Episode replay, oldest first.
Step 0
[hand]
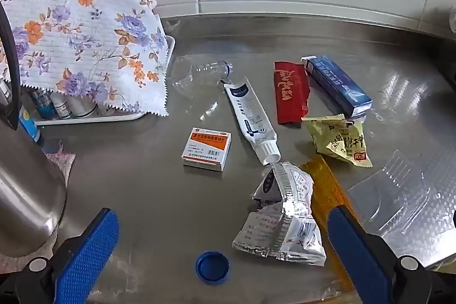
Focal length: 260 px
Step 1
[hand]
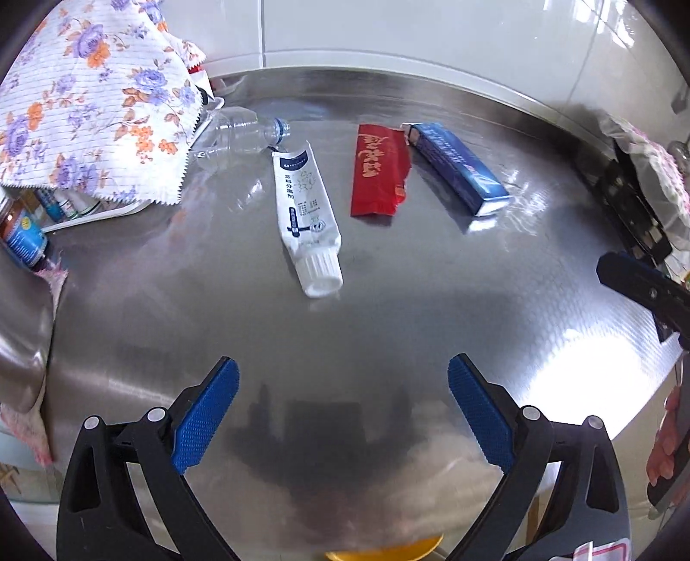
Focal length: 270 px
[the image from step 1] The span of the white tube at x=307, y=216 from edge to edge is 4 centimetres.
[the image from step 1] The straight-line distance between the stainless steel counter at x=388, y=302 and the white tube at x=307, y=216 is 9 centimetres.
